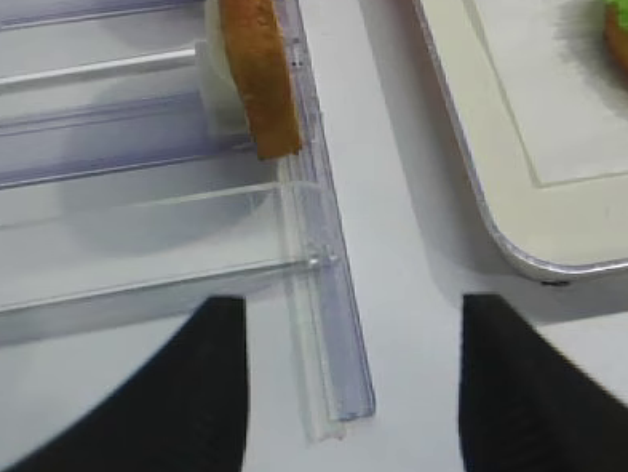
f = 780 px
5.7 inches: is the point at [299, 378] farther than that from the camera? Yes or no? -> yes
how far away is the point at [488, 264] from the camera in this shot
Report lengths in inches. Tell me briefly. -> The depth is 12.2 inches.
what depth is the point at [181, 255] at
Report lengths in inches. Tell me briefly. -> Estimated at 12.7 inches.
What's the distance from my viewpoint to the point at [390, 0], in inches? Tell me briefly. -> Around 15.2 inches.
How far is it from the point at [210, 124] over to the point at [299, 378], in inches? Tell me briefly. -> ~4.6 inches
Depth of the point at [556, 42] from the viewer, in inches? Tell me briefly. -> Close to 14.3 inches.
I want to know how far the point at [556, 42] is from the point at [390, 0]. Report lengths in inches. Tell me briefly. -> Estimated: 3.3 inches.
how about the point at [218, 272], is it farther than 6 inches from the camera
Yes or no? -> yes
